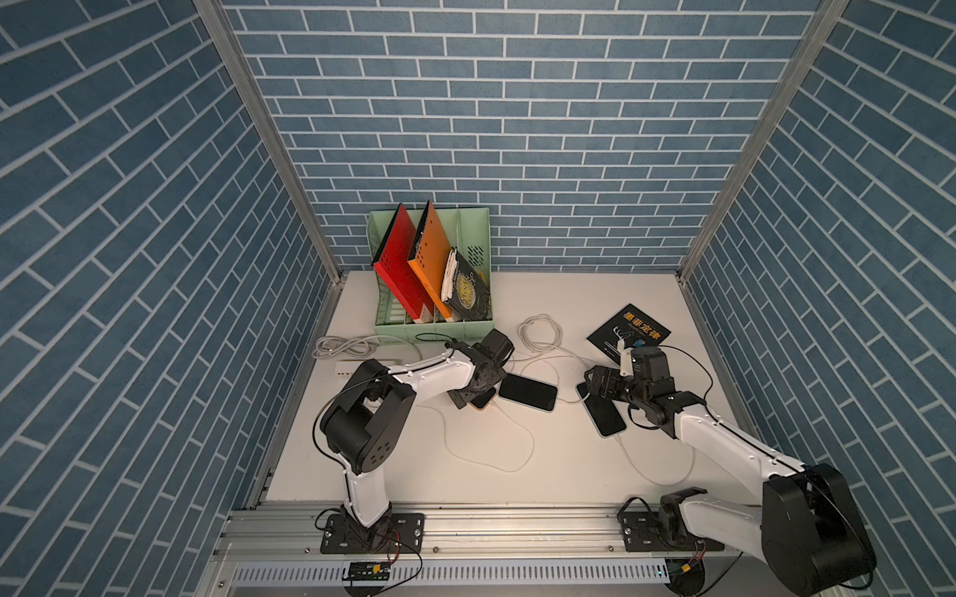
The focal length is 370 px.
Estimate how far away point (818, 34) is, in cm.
73.3
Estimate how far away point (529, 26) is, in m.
0.74
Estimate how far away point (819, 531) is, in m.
0.41
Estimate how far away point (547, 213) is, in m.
1.09
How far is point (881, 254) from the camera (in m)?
0.64
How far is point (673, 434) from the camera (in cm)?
62.5
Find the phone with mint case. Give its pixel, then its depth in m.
(536, 392), 0.951 m
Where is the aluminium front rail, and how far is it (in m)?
(312, 536), 0.746 m
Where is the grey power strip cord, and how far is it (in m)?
(326, 346), 1.016 m
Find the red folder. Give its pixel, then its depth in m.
(391, 258), 0.864 m
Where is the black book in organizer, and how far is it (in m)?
(465, 288), 0.985 m
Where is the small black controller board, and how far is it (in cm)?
(379, 570), 73.2 cm
